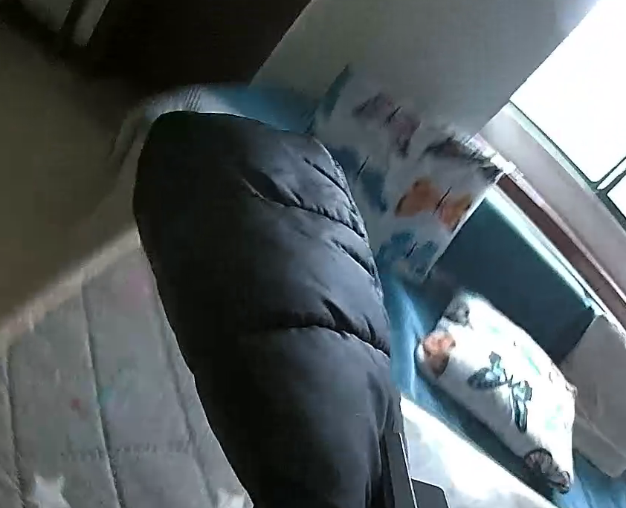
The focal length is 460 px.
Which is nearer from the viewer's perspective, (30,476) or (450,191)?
(30,476)

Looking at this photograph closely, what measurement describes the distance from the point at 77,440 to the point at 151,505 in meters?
0.058

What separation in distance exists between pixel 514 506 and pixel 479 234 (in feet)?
3.850

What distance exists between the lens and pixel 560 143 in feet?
6.895

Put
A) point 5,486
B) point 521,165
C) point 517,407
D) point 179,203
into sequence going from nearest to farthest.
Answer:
point 179,203, point 5,486, point 517,407, point 521,165

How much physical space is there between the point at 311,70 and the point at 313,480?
1.695 m

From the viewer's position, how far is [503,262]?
1474 mm

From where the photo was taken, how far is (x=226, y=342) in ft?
0.304

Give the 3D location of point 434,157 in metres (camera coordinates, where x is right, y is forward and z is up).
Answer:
(0.375, 1.384, 0.310)

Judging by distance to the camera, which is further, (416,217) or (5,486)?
(416,217)

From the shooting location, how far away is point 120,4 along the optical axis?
5.303ft

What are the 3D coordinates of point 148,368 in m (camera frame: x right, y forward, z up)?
(-0.116, 0.297, -0.077)

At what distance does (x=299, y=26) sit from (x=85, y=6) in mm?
937

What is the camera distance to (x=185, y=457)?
0.861ft

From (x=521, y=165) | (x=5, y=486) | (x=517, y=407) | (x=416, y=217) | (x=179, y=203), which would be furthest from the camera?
(x=521, y=165)

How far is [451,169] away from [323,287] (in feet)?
4.519

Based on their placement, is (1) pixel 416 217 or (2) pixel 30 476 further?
(1) pixel 416 217

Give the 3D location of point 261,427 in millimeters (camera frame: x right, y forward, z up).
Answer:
(-11, 85, -34)

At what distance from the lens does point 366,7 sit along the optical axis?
1.470m

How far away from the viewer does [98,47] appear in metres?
1.703

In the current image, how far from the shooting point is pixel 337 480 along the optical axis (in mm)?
81

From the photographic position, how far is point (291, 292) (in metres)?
0.100

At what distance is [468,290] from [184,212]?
1517mm
